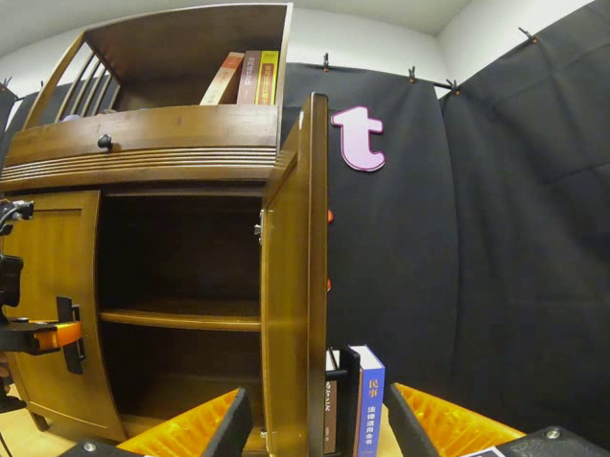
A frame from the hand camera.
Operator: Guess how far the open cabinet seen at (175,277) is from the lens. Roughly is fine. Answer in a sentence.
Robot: From the lens, the open cabinet seen at (175,277) is about 802 millimetres away.
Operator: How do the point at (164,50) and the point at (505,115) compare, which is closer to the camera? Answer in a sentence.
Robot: Between the point at (164,50) and the point at (505,115), the lens is nearest to the point at (164,50).
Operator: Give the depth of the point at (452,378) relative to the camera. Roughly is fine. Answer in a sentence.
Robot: From where the picture was taken, the point at (452,378) is about 926 millimetres away.
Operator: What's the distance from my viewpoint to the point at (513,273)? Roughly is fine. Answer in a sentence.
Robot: Measured from the camera, the point at (513,273) is 782 millimetres away.
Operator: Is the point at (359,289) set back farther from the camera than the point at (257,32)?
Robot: Yep.
